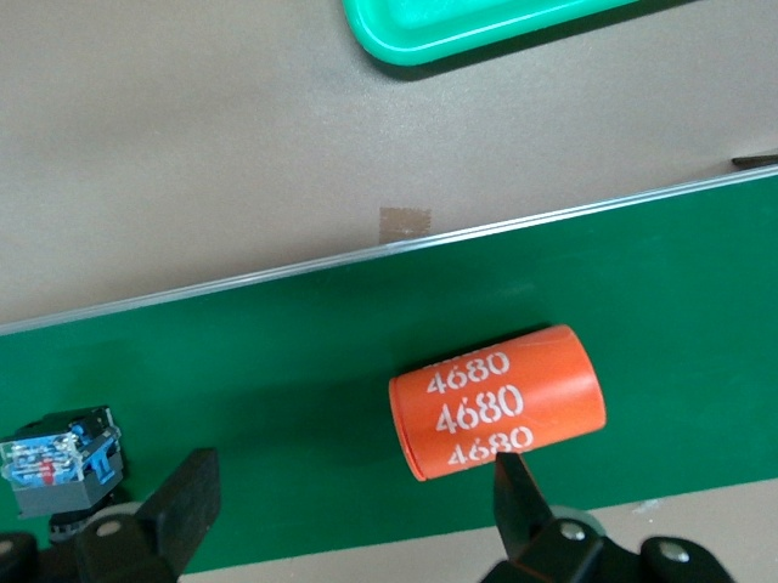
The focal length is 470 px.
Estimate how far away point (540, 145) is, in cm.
26.0
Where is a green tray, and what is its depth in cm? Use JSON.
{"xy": [401, 30], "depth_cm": 23.8}
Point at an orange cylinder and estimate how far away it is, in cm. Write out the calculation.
Location: (525, 394)
Edge pixels: (397, 433), (593, 372)
Apparent size = sqrt((593 - 397)^2 + (433 - 372)^2) = 205 px
Actual size ≈ 8.2 cm
Distance = focal length * actual size / apparent size = 470 * 8.2 / 205 = 18.8 cm
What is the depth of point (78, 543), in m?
0.101
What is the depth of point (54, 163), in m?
0.267
